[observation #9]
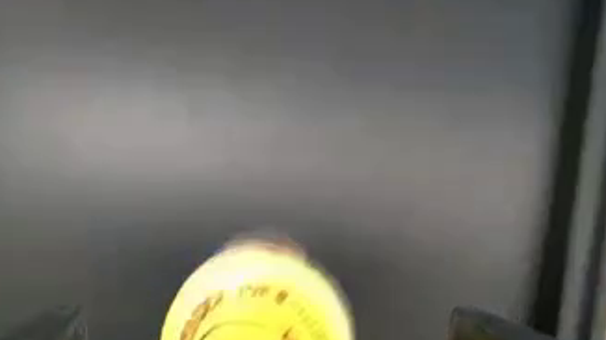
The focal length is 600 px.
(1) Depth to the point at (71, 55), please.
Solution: 25.7 centimeters
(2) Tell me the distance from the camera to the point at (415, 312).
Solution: 25.4 centimeters
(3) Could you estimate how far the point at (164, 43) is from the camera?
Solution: 25.9 centimeters
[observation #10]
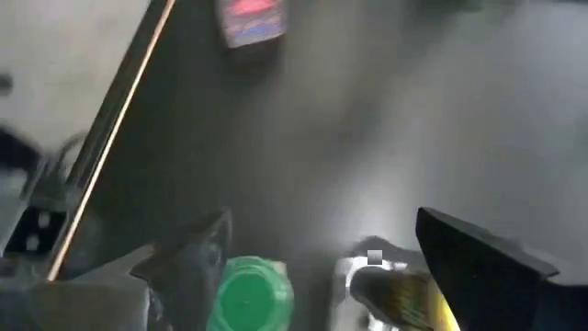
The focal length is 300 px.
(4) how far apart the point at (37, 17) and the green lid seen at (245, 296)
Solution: 40.2 centimeters
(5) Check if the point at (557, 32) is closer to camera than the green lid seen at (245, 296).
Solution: No
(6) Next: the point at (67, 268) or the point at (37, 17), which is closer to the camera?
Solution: The point at (67, 268)
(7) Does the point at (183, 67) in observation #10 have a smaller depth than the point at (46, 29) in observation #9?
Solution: No
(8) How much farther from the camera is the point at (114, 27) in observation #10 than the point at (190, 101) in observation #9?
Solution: 7.5 centimeters
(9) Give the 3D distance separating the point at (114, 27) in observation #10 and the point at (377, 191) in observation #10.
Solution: 34.1 centimeters
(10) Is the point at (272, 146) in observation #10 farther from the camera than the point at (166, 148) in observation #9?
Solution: Yes
